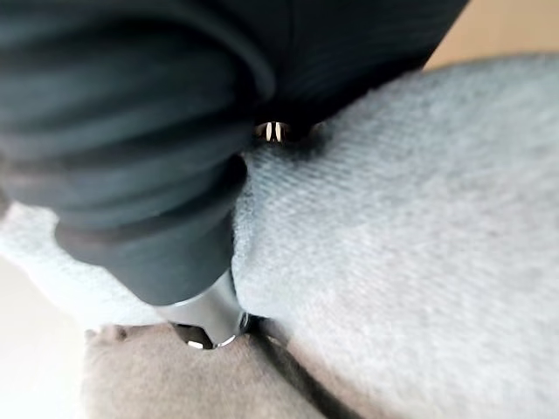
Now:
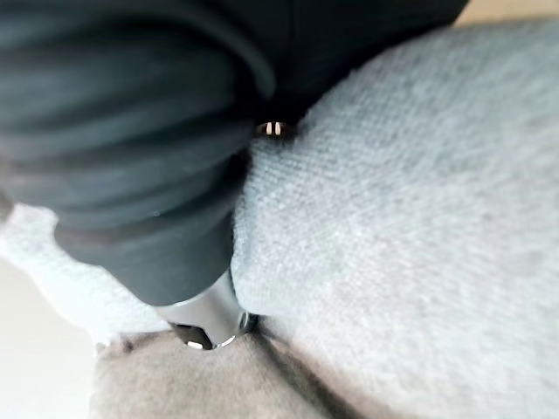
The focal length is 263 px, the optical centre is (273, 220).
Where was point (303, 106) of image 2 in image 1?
on the gripper
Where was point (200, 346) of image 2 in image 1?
on the gripper
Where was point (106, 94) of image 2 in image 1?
on the gripper
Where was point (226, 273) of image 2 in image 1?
on the gripper
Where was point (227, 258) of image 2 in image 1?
on the gripper
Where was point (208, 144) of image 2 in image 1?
on the gripper
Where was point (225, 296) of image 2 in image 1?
on the gripper
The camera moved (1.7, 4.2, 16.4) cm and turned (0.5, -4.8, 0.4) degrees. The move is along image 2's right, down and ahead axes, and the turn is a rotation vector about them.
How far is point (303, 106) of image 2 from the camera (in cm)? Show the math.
In image 1: it moves with the camera, so can't triangulate
Depth by eye ≈ 6.3 cm
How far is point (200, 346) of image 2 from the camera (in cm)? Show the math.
In image 1: it moves with the camera, so can't triangulate
Depth by eye ≈ 8.5 cm
